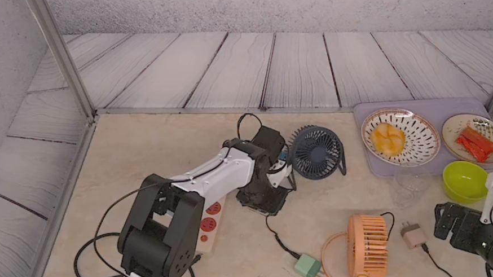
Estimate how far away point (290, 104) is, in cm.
126.7
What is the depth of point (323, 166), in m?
1.029
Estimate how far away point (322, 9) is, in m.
1.034
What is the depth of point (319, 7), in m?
1.024
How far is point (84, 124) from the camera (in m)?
1.269
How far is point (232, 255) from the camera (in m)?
0.950
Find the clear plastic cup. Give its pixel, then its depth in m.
(409, 184), 1.038 m
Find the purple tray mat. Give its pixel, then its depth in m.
(441, 111), 1.220 m
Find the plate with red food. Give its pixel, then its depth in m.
(471, 137), 1.131 m
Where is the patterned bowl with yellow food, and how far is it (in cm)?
(400, 137), 112.2 cm
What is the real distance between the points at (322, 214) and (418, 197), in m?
0.240
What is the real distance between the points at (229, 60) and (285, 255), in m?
0.529
